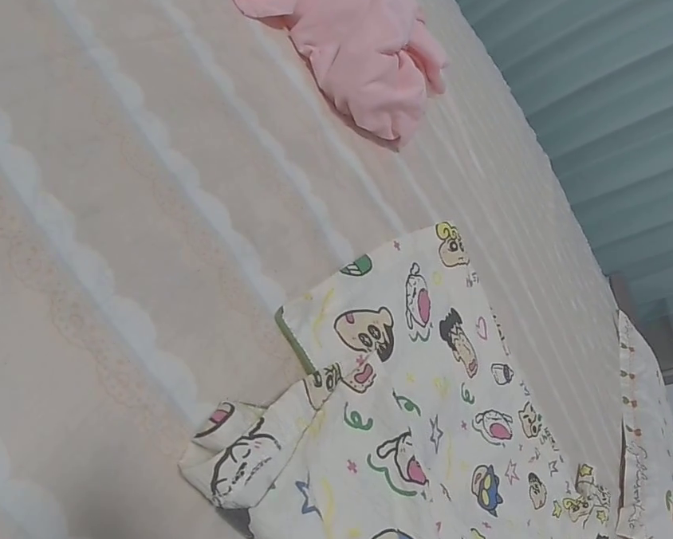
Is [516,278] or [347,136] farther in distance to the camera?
[516,278]

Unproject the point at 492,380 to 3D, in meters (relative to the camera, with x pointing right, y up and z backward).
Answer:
(0.148, -0.100, -0.364)

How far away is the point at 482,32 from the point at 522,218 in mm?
1031

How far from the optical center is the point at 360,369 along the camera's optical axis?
9.52 inches

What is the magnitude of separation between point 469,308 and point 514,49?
1.34m

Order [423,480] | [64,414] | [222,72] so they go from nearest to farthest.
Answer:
[64,414] → [423,480] → [222,72]

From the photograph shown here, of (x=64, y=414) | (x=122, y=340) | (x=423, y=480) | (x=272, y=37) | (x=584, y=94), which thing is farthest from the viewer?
(x=584, y=94)

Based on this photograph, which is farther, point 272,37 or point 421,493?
point 272,37

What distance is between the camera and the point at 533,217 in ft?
2.41

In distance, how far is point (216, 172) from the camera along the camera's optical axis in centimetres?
24.1

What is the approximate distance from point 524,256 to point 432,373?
0.38 metres

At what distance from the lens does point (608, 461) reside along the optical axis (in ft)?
1.96

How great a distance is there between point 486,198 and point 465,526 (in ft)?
1.45

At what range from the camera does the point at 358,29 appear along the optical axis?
0.34 metres

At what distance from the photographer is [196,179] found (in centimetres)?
22.8

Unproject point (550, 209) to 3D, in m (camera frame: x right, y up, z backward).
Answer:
(0.487, 0.161, -0.911)

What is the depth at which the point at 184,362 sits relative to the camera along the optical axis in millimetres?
176

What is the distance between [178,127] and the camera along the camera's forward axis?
0.774 ft

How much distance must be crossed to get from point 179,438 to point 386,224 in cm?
23.7

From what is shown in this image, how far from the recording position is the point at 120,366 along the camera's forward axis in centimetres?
15.5

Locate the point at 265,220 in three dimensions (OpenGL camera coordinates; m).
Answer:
(-0.041, 0.030, -0.252)

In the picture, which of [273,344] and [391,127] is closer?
[273,344]

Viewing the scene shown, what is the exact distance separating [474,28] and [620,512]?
4.959 ft
